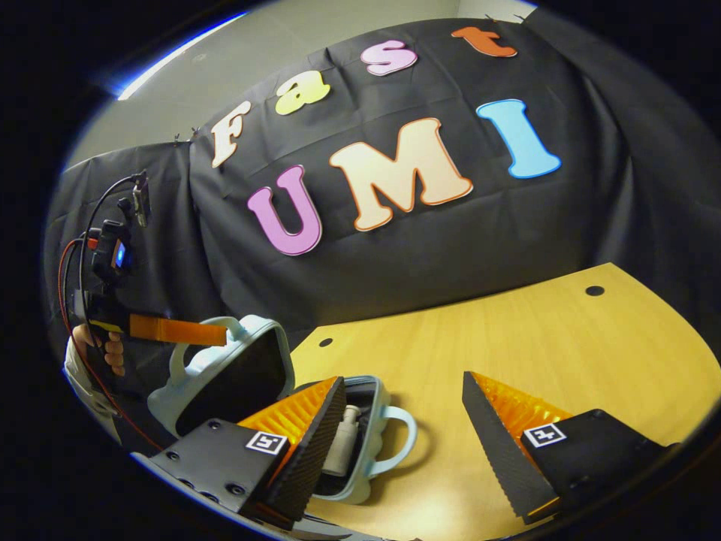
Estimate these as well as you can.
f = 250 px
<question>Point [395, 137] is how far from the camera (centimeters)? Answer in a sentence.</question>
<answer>The camera depth at point [395, 137] is 64 centimeters.</answer>
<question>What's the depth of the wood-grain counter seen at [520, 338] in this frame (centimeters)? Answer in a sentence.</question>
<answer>In camera coordinates, the wood-grain counter seen at [520, 338] has a depth of 44 centimeters.</answer>
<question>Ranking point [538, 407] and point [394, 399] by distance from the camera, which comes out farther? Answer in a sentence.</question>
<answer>Of point [538, 407] and point [394, 399], the one sitting further away is point [394, 399].</answer>
